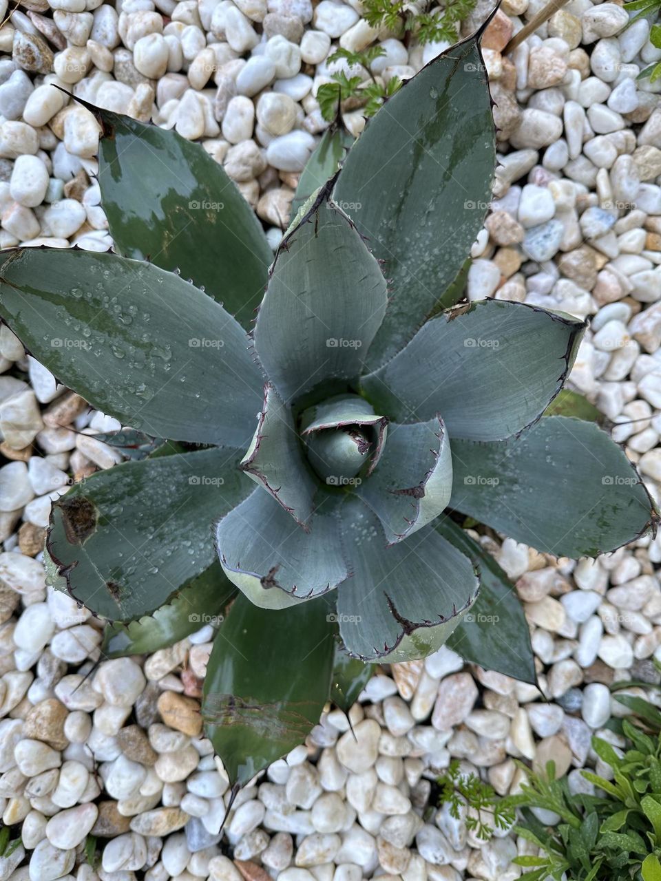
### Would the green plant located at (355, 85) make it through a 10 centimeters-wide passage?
yes

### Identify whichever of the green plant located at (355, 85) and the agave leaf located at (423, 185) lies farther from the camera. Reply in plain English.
The green plant is the more distant one.

